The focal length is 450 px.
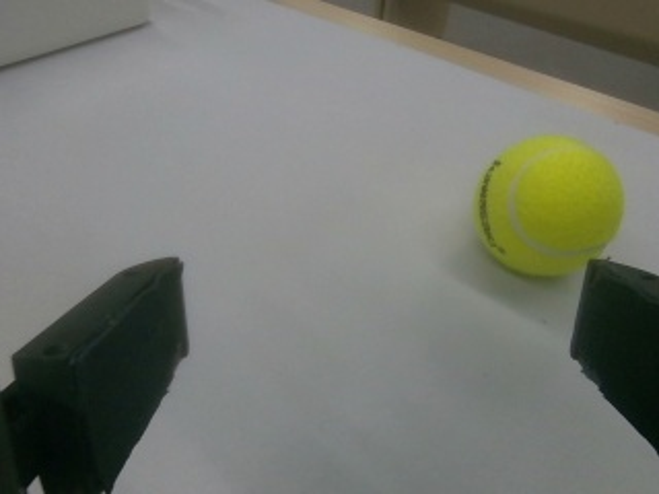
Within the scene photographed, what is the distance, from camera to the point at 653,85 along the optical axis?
72.14 inches

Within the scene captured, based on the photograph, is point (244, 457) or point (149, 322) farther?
point (244, 457)

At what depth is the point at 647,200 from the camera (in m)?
0.283

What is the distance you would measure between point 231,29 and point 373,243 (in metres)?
0.294

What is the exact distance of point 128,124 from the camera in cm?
30.3

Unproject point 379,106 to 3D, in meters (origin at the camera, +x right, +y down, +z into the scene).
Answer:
(0.039, -0.107, 0.339)

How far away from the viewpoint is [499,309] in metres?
0.215

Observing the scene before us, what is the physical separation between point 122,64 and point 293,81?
137 mm

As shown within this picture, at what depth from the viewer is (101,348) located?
0.064 metres

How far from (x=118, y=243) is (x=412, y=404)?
16.3 cm

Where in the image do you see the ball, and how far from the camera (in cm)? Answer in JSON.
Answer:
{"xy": [548, 206], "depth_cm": 18.9}

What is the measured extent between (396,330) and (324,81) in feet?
0.771

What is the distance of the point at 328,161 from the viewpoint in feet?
0.946

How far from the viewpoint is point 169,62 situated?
0.365 m

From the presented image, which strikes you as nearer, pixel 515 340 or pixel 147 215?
pixel 515 340

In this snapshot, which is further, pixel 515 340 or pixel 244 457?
pixel 515 340

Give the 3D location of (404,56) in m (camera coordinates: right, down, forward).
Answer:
(0.068, -0.172, 0.403)

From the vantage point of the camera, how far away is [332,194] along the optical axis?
266 millimetres
